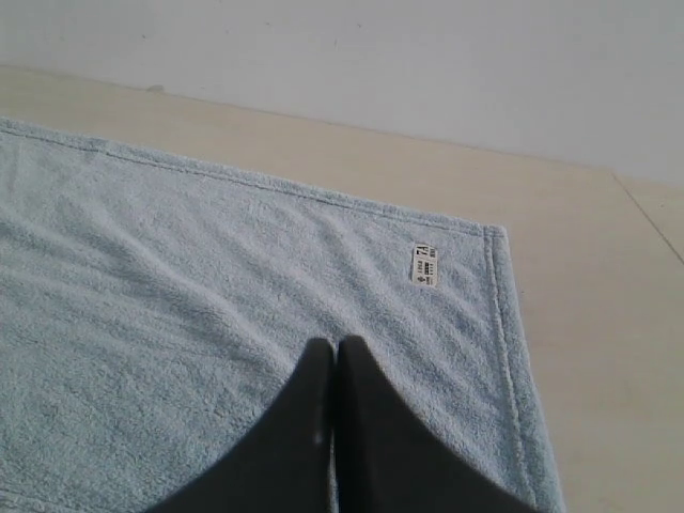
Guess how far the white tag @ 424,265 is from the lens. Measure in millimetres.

446

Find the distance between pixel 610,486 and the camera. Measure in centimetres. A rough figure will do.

31

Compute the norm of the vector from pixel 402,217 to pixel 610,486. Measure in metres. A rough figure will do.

0.27

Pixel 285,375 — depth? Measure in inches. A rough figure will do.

13

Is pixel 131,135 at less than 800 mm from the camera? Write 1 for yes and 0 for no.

1

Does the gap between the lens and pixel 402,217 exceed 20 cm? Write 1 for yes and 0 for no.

1

